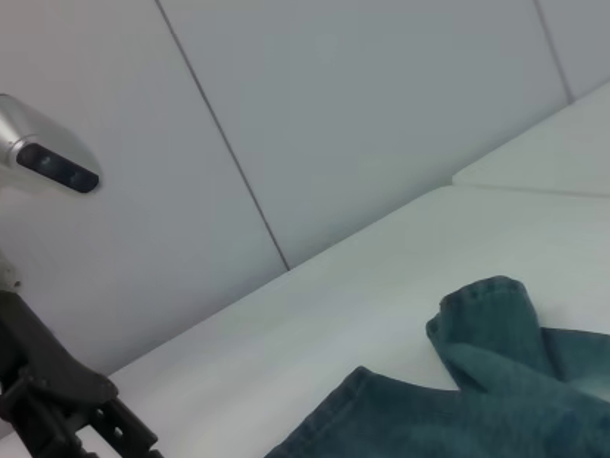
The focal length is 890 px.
how far apart pixel (x=545, y=227) and pixel (x=379, y=34)
Use inches.
Answer: 12 inches
For the log: distance between pixel (x=209, y=407) and pixel (x=516, y=114) (inches)?
Answer: 20 inches
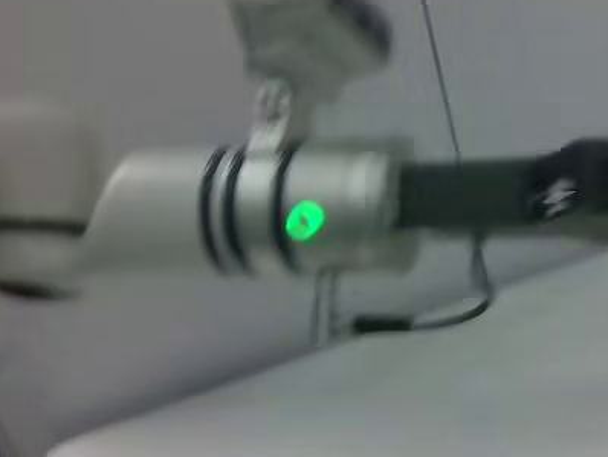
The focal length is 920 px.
how far apart pixel (x=521, y=280) and pixel (x=498, y=22)
Use inches.
Answer: 8 inches
For the log: distance between pixel (x=440, y=427) and pixel (x=587, y=309) (inches)?
Answer: 7 inches
